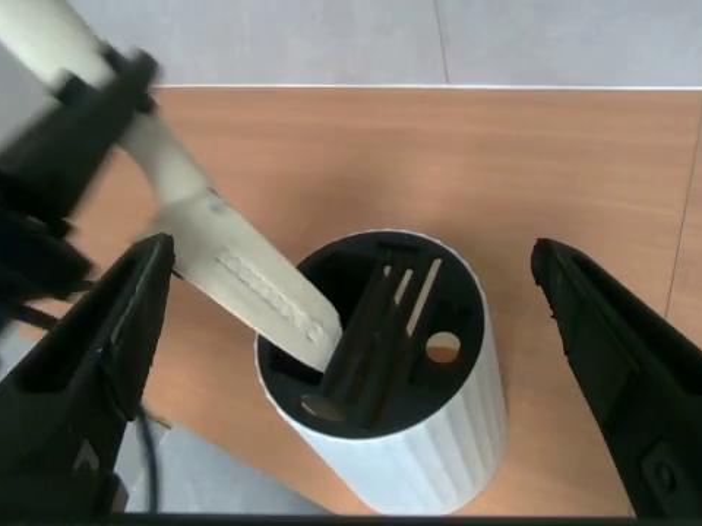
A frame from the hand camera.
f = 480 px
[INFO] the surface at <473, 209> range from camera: 0.59 meters
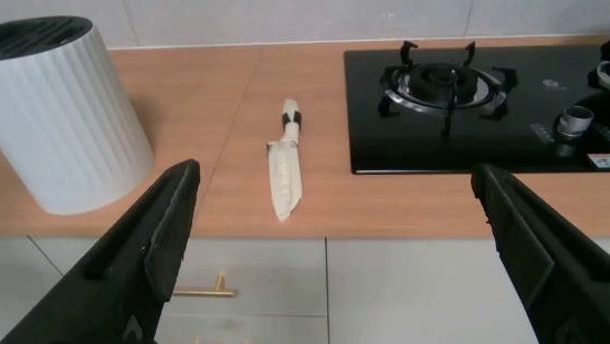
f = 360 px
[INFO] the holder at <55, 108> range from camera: 0.39 meters
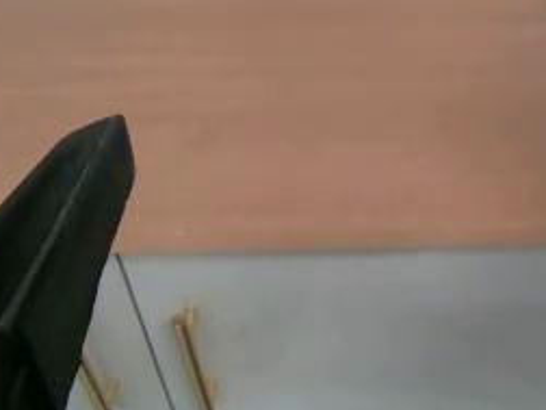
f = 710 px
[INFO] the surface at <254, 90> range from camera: 0.54 meters
